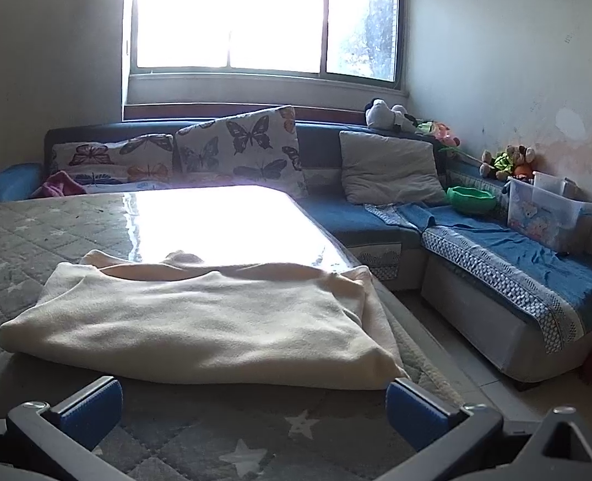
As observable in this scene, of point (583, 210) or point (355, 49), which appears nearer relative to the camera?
point (583, 210)

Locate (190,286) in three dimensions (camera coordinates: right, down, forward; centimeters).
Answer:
(-8.1, 3.5, 30.9)

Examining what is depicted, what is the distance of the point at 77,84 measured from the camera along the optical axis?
1.815 meters

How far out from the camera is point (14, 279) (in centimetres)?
34.4

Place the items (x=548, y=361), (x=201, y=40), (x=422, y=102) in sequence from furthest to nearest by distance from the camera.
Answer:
(x=422, y=102), (x=201, y=40), (x=548, y=361)

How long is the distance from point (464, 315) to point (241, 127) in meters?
1.337

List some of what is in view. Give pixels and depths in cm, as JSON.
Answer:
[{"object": "blue corner sofa", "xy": [502, 253], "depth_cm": 147.3}]

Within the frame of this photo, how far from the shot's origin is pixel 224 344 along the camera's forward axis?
0.243 metres

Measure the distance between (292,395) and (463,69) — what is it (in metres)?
2.735

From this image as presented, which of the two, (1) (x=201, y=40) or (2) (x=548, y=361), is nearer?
(2) (x=548, y=361)

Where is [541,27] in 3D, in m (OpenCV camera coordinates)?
(1.351, -1.179, 1.701)

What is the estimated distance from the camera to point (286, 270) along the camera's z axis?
341mm

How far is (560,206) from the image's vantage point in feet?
5.028

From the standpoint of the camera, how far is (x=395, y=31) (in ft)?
9.743

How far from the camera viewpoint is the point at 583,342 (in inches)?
47.23

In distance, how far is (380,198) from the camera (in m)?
2.084

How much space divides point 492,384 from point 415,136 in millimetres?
1561

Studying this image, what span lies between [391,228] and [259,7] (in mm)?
1992
